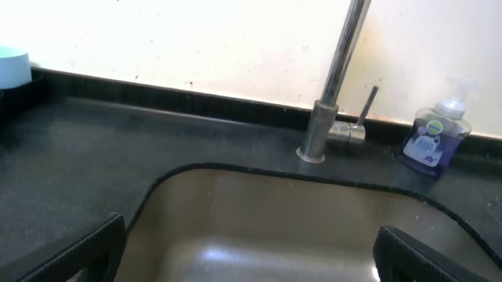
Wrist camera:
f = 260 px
[INFO] the faucet at (337, 78) horizontal side vs hand: right
[INFO] the soap bottle at (434, 137) lateral displacement from the fingertips: 0.294 m to the right
[INFO] the faucet at (337, 78) offset from the fingertips along pointing direction: 0.292 m
